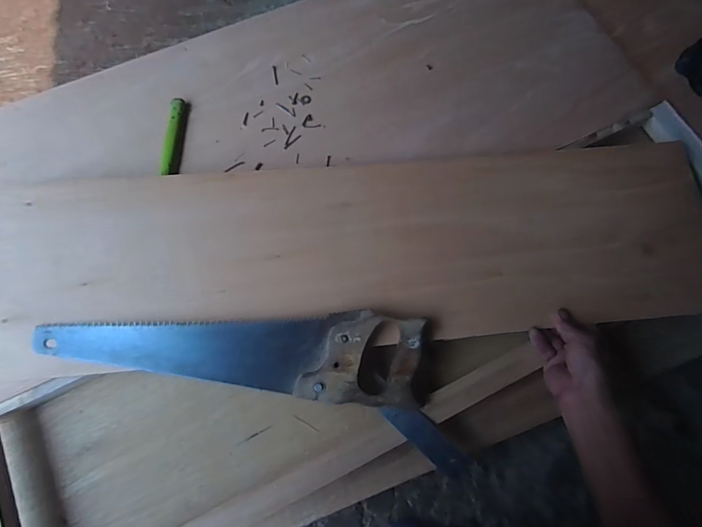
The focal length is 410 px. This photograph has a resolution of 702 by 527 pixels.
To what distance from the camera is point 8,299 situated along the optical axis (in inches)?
22.32

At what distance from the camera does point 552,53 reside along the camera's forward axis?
0.699 metres

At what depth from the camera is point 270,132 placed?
0.665 metres

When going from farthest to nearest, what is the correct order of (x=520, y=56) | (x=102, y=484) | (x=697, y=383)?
(x=520, y=56) → (x=697, y=383) → (x=102, y=484)

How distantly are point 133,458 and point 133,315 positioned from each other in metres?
0.189

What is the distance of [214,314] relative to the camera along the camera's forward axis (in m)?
0.574

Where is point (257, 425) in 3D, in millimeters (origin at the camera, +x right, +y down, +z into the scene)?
(-128, 223, 560)

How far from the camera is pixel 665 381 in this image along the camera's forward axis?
0.619 meters

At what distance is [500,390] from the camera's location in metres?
0.557

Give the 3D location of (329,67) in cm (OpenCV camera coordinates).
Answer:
(-3.6, -33.8, 70.3)

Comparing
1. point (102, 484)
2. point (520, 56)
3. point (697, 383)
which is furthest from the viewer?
point (520, 56)

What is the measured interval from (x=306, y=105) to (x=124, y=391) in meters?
0.516

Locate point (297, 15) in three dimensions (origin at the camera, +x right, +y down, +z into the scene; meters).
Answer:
(-0.095, -0.444, 0.731)

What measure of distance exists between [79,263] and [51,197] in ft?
0.351

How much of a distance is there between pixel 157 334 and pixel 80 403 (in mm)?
155

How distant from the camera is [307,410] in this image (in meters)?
0.564

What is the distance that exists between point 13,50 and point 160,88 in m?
0.401

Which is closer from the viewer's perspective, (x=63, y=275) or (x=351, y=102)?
(x=63, y=275)

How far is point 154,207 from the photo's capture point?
23.31 inches

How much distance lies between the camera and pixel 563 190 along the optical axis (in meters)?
0.593

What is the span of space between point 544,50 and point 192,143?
61.6cm

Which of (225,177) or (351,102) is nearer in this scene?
(225,177)
